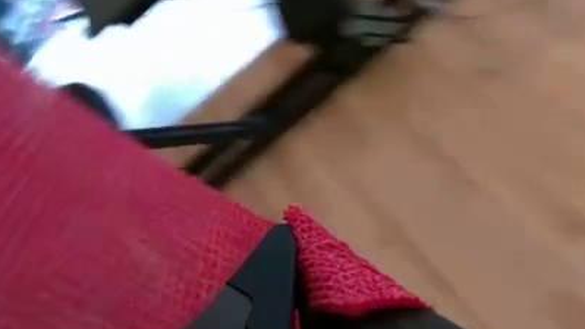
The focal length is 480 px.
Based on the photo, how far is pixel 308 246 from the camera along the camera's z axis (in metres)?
0.092

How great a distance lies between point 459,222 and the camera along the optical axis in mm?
498

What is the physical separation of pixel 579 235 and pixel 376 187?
0.665 ft

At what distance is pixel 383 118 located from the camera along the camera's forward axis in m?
0.606

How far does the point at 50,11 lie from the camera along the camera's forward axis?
3005mm

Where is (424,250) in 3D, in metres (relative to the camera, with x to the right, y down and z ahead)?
(0.134, 0.088, 0.501)

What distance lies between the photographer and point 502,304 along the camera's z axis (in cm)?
44.4

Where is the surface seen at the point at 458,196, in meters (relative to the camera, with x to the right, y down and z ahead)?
(0.172, 0.033, 0.512)

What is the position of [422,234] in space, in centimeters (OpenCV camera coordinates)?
(13.5, 7.3, 51.0)

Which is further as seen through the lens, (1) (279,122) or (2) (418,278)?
(1) (279,122)

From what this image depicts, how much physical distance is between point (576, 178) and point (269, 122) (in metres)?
0.366

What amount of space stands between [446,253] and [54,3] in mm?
3254

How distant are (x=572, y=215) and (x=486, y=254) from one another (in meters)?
0.083

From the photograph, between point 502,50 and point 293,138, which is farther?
point 293,138

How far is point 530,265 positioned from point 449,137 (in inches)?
6.44

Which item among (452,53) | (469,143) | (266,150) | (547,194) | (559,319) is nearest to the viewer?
(559,319)

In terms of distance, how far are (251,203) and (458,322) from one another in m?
0.298

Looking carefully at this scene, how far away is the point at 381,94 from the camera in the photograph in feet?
2.051

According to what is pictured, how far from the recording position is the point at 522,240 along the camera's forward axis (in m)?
0.462

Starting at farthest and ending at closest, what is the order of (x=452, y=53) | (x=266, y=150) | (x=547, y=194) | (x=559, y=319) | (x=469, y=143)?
(x=266, y=150), (x=452, y=53), (x=469, y=143), (x=547, y=194), (x=559, y=319)

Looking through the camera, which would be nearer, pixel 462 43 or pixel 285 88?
pixel 462 43

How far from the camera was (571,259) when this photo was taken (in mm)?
437

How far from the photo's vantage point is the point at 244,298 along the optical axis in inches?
2.73
